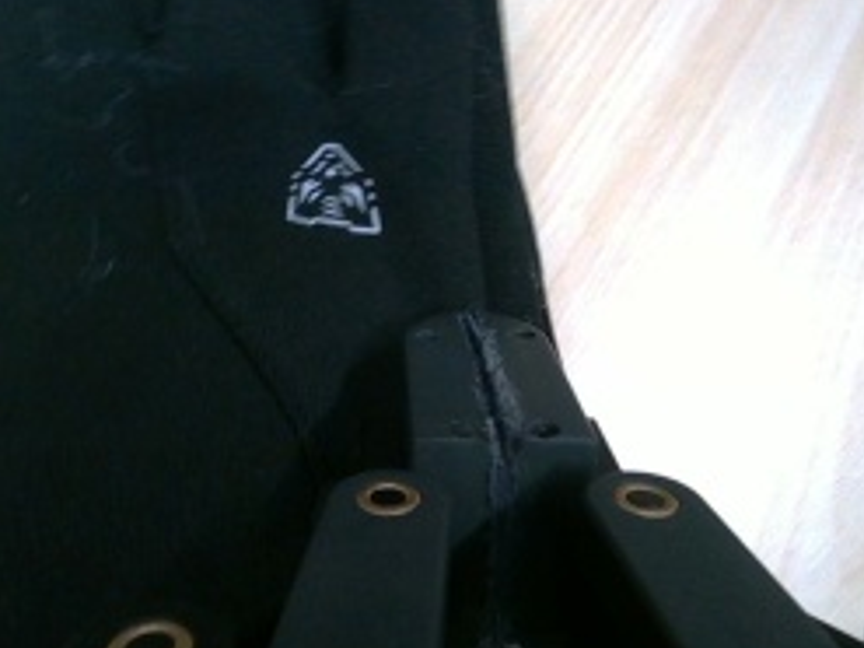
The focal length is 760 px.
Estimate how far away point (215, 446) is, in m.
0.097
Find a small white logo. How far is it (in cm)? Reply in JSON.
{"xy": [337, 190], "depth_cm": 11.6}
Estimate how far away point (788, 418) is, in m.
0.136
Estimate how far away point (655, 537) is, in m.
0.067
